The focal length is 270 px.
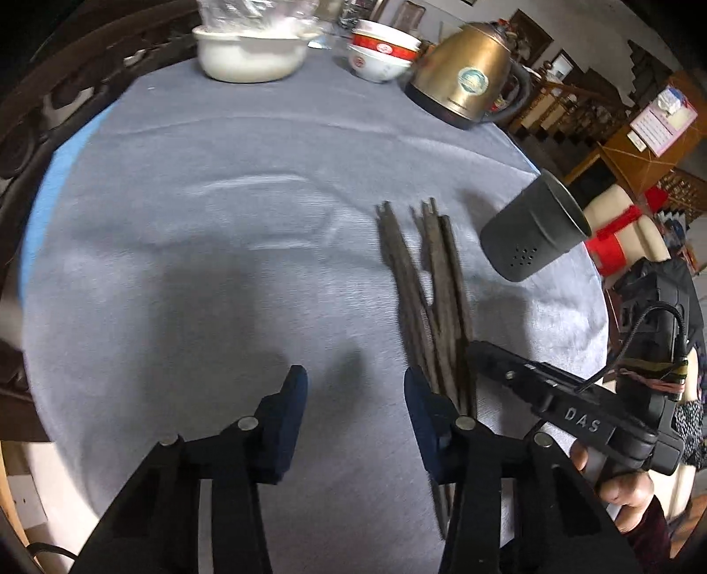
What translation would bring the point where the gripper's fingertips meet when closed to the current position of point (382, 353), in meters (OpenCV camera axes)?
(0.020, -0.002, 0.044)

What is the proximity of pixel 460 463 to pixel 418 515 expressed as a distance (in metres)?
0.119

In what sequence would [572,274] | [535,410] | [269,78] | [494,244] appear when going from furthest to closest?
[572,274] > [269,78] > [494,244] > [535,410]

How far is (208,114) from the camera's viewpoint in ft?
0.696

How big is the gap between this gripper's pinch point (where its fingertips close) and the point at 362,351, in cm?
4.0

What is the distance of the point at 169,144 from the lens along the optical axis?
0.594 ft

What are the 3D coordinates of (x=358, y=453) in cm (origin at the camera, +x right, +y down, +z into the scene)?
(0.3, 8.9, 14.4)

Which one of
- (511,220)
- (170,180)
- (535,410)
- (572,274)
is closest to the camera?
(535,410)

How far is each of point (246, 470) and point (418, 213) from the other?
241 millimetres

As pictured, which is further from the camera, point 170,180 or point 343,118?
point 343,118

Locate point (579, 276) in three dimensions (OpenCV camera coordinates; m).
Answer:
(0.392, -0.047, 0.344)

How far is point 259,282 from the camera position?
0.539 feet

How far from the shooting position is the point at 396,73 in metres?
0.349

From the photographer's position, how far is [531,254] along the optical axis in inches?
8.41

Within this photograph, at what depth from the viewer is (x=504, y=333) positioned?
222mm

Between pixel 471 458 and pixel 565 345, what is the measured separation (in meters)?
0.303

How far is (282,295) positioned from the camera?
0.545 ft

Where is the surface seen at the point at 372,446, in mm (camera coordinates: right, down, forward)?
(12, 87, 148)

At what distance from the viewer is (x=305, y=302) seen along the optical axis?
6.69 inches

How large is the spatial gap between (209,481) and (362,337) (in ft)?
0.428

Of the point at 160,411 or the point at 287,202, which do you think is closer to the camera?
the point at 160,411

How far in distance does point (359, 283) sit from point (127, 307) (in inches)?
6.23

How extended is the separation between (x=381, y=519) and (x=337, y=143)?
0.328 metres

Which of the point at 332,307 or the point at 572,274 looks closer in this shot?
the point at 332,307

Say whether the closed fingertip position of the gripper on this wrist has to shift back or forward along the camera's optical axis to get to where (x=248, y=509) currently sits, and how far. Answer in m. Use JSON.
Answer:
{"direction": "back", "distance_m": 0.078}

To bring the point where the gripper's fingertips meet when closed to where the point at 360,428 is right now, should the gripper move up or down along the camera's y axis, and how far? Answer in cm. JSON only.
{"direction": "down", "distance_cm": 4.1}

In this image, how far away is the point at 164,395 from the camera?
0.119 metres
